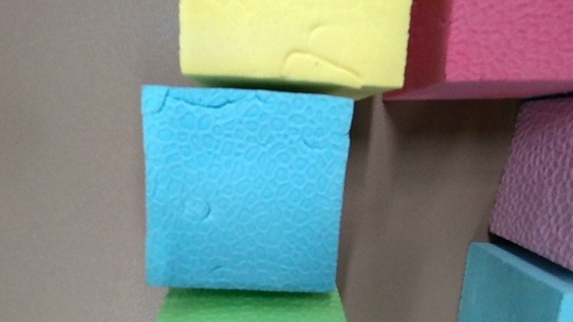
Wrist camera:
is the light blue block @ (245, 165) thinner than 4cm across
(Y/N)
N.
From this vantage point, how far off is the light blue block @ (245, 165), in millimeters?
112mm.
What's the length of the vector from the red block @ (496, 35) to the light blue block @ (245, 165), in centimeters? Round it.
8cm.
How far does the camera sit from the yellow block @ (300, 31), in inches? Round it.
4in.
